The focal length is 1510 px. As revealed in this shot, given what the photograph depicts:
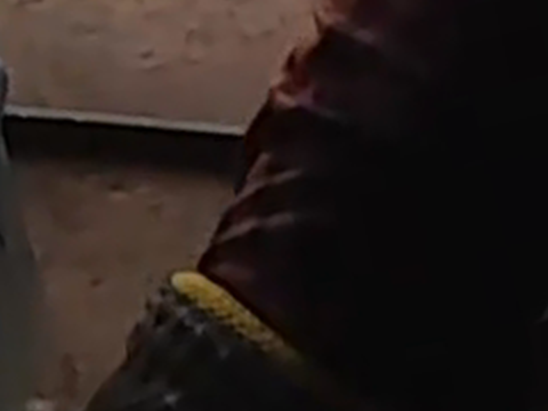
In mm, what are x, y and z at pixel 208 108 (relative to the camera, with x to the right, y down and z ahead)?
(-65, -96, 1502)

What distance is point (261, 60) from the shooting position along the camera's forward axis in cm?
156.7

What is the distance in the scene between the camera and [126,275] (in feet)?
4.661

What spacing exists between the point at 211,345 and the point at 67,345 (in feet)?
3.504

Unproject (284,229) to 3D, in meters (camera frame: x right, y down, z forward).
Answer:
(0.002, 0.006, 0.348)

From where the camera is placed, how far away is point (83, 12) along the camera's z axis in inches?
63.40

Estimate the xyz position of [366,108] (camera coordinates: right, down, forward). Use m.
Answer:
(0.021, -0.022, 0.344)

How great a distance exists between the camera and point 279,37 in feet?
5.182

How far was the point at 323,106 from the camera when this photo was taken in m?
0.354

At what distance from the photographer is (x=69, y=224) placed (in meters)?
1.433

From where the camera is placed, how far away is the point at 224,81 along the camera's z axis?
5.004ft

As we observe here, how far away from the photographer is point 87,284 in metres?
1.415

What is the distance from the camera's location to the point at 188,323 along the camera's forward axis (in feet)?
1.140
